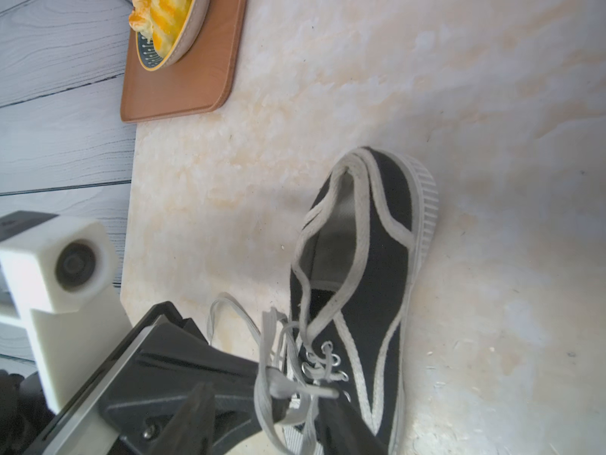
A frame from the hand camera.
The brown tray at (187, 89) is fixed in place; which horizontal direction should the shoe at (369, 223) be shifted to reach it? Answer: left
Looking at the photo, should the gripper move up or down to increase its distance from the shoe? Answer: down
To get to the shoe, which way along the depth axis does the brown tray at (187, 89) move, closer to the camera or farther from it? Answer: closer
